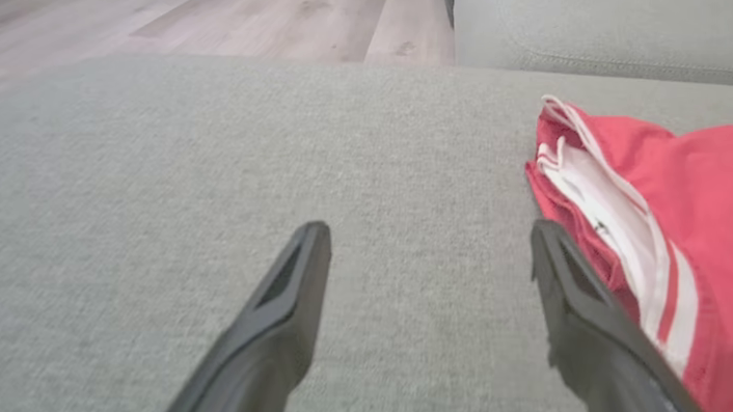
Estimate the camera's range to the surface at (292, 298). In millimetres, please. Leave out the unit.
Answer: 85
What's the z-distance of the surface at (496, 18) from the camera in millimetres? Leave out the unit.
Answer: 726
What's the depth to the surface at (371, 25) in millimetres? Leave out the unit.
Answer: 1758
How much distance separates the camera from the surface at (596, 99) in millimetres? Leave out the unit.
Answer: 351
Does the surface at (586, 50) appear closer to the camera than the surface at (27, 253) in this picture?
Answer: no
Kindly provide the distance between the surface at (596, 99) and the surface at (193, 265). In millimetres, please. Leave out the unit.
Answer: 290
